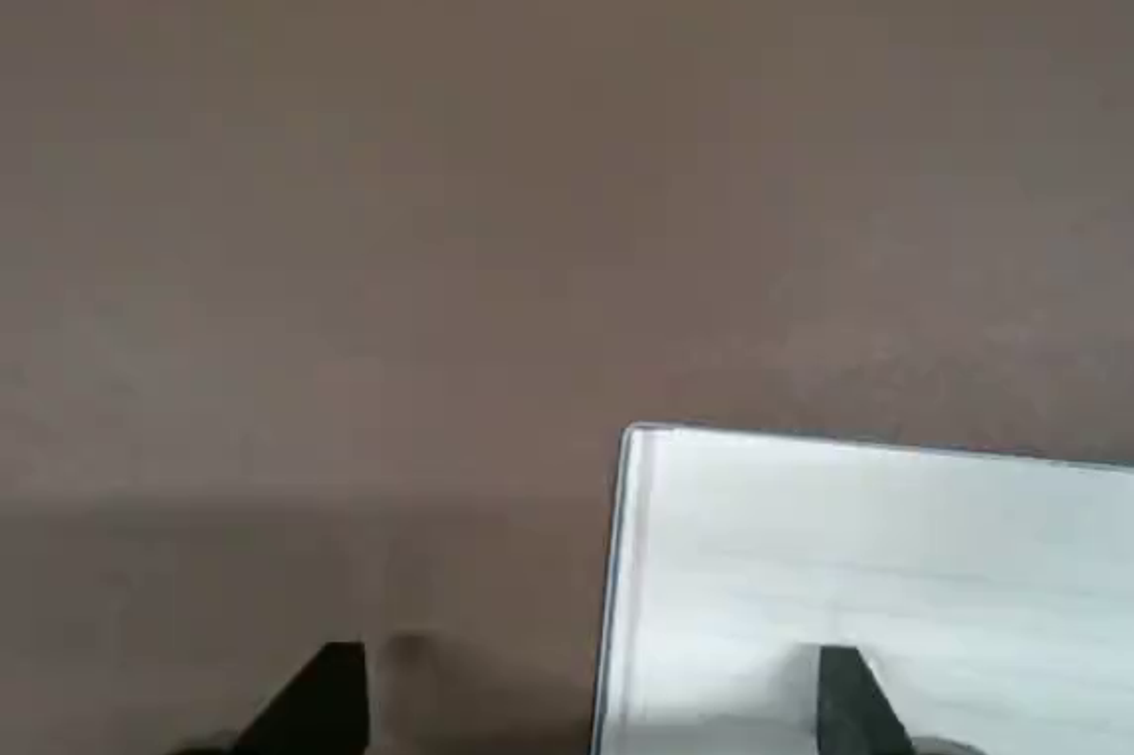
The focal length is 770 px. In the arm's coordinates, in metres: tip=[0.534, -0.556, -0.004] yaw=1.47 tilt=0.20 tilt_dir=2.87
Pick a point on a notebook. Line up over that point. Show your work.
Notebook: pixel (1055, 615)
Going straight down, the gripper lands at: (597, 656)
Error right in the picture ≈ 0.088 m
Error up in the picture ≈ 0.009 m
Picture right, in the arm's axes = (cos(yaw), sin(yaw)) = (cos(1.47), sin(1.47)) = (0.101, 0.995)
Picture up, in the arm's axes = (-sin(yaw), cos(yaw)) = (-0.995, 0.101)
Move = error right × picture right + error up × picture up = 0.088 × (0.101, 0.995) + 0.009 × (-0.995, 0.101) = (0.000, 0.088) m
Goal = tip + move = (0.534, -0.556) + (0.000, 0.088) = (0.534, -0.468) m
Length of the move = √(0.000² + 0.088²) = 0.088 m
Lined up before the move (within 0.02 m)? 0.088 ≥ 0.02, so no
